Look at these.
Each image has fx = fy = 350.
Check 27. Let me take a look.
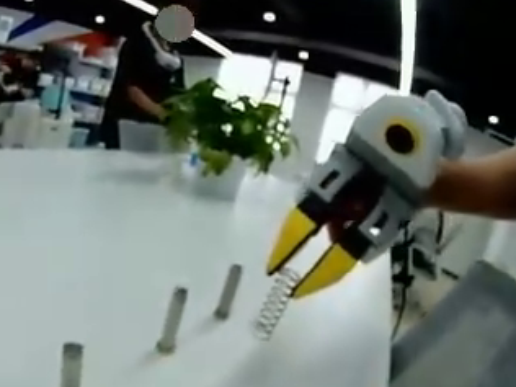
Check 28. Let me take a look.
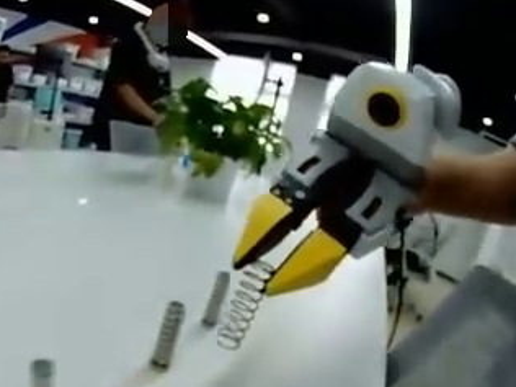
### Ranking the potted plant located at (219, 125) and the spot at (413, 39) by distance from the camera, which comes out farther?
The spot at (413, 39).

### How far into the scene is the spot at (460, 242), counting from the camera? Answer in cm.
Roughly 395.0 centimeters.

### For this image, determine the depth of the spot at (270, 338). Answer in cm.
Roughly 33.4 centimeters.

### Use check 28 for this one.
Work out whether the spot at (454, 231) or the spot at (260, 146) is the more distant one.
The spot at (454, 231).

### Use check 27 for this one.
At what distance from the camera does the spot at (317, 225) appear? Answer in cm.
Roughly 23.8 centimeters.

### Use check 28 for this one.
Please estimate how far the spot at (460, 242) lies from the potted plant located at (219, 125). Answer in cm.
Roughly 418.4 centimeters.

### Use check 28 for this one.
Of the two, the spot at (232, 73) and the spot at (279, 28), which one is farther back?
The spot at (232, 73).

